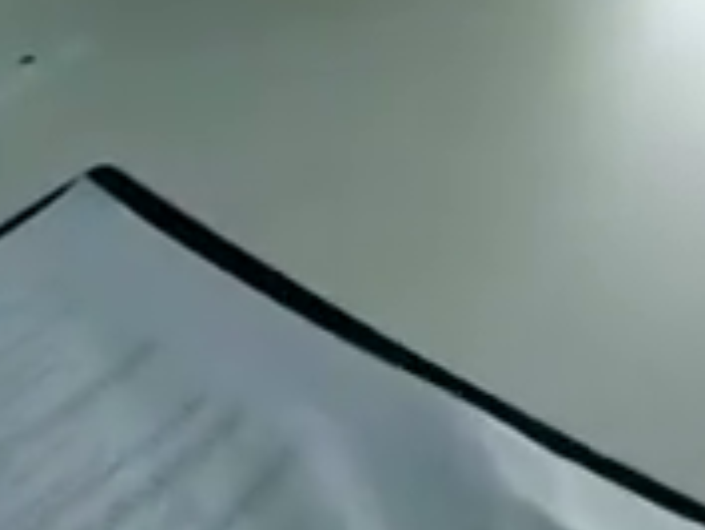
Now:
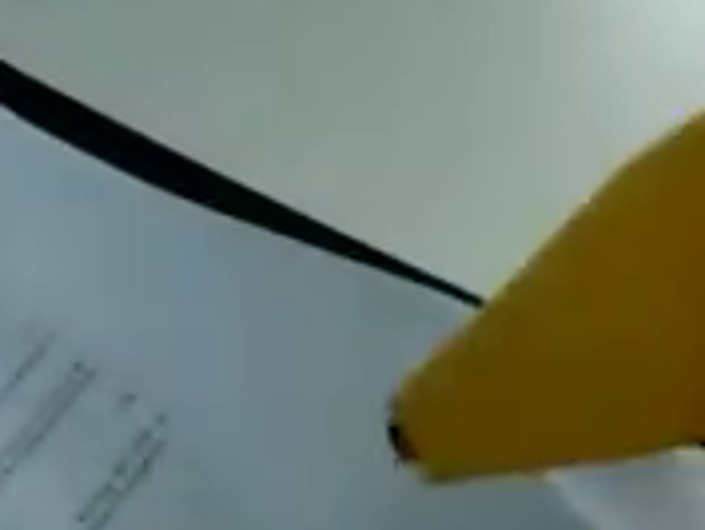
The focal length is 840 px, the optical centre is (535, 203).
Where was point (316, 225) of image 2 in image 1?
[382, 338]
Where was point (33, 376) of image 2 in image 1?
[200, 411]
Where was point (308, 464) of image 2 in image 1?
[388, 476]
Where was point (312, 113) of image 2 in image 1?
[379, 259]
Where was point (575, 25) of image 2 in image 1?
[559, 215]
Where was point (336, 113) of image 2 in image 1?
[395, 261]
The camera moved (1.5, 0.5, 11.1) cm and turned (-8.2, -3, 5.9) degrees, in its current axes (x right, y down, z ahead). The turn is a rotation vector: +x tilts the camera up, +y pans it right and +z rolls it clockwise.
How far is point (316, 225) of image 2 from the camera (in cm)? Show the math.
Same point in image 1: (382, 338)
Lens distortion: small
With the camera's turn undone = (382, 338) rotated by (8.2, 3, -5.9) degrees = (437, 229)
Shift in x = 437 - 316 = 121 px
Pixels from centre = 437 - 535 = -98 px
Depth = (focal length * move right - pixels from centre * move ahead) / shift = (840 * 1.5 - (-98) * 11.1) / 121 = (1260 - (-1087.8)) / 121 = 2347.8 / 121 = 19.4 cm
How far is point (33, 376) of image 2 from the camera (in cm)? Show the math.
Same point in image 1: (200, 411)
Lens distortion: too large to triangulate
Depth by eye ~ 14.7 cm
